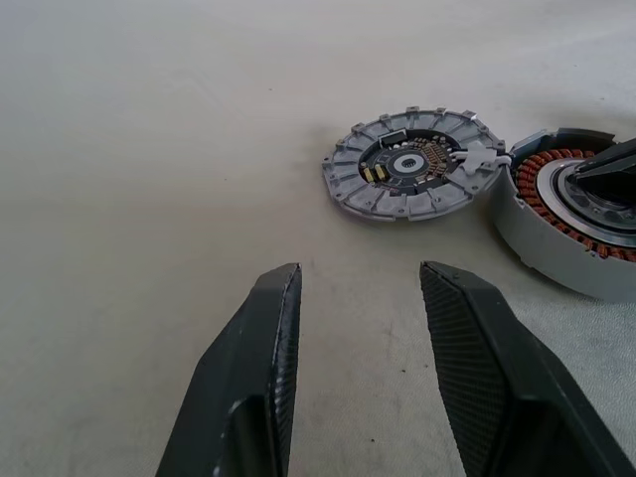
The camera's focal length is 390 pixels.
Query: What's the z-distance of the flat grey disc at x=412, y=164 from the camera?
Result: 197 mm
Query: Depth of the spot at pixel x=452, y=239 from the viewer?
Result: 181 mm
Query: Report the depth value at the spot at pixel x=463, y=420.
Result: 78 mm
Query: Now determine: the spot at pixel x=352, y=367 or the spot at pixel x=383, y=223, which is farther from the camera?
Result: the spot at pixel x=383, y=223
